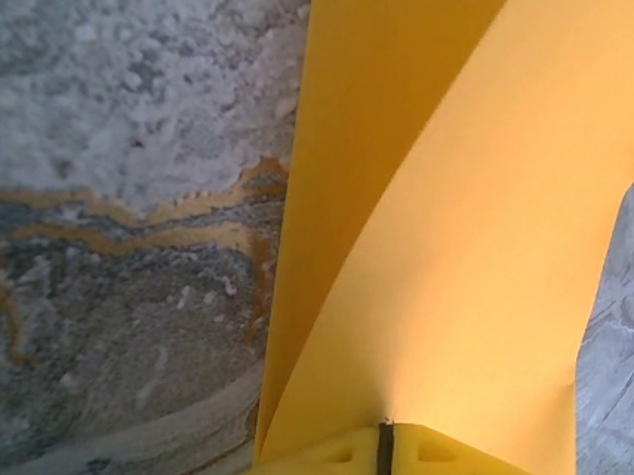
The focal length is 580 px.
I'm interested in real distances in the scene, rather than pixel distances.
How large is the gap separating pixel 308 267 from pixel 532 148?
47 mm

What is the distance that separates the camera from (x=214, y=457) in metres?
0.070

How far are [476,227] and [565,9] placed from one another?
3.5cm

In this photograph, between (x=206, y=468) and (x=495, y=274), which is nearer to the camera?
(x=206, y=468)

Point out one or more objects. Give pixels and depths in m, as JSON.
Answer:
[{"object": "sheet", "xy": [451, 181], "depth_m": 0.081}]

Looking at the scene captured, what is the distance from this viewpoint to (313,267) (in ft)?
0.229

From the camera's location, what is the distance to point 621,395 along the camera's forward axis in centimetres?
18.9

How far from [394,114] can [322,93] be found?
1.1 centimetres

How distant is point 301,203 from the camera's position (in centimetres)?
6.5

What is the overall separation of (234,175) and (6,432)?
0.030 meters

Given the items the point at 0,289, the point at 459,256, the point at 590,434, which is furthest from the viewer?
the point at 590,434

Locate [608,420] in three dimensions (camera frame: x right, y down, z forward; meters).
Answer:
(0.099, 0.063, 0.189)

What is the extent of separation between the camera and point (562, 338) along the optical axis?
0.133 metres

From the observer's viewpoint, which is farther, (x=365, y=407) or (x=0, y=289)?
(x=365, y=407)

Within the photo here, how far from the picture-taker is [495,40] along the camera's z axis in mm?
76

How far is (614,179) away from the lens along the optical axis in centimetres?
12.1

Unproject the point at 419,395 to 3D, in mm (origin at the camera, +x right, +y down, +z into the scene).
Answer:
(18, 27, 98)

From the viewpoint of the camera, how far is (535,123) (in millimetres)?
90
